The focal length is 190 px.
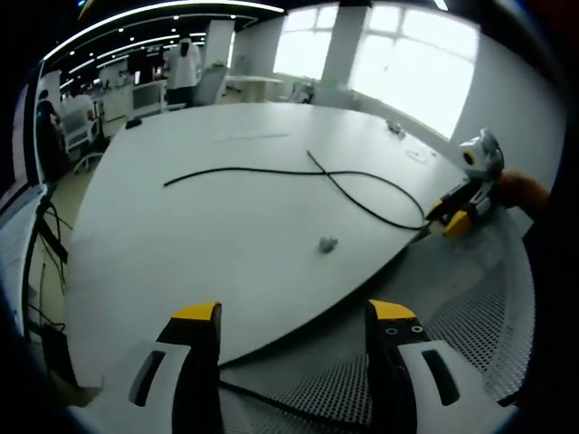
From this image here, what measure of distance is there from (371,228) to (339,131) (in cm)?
68.2

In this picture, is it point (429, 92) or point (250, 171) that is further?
point (429, 92)

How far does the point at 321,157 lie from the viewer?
602 millimetres

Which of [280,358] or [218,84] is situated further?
[218,84]

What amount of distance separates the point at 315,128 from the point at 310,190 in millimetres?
524

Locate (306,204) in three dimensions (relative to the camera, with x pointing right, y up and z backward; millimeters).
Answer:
(29, 30, -414)

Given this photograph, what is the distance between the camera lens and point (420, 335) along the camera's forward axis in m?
0.06

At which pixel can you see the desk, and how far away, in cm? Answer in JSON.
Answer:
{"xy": [180, 243], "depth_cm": 28.2}

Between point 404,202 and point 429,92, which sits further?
point 429,92

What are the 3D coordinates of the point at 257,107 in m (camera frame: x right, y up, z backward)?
(-0.213, 0.674, -1.004)

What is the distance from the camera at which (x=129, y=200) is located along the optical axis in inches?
12.54

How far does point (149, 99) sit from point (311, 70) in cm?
274.9

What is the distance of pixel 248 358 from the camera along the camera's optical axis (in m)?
0.19

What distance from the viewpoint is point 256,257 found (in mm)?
297

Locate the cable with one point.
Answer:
(271, 171)

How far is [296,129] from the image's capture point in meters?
0.77

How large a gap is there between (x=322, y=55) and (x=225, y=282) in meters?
3.75

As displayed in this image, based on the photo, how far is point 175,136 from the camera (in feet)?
1.87

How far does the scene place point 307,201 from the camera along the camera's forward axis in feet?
1.39
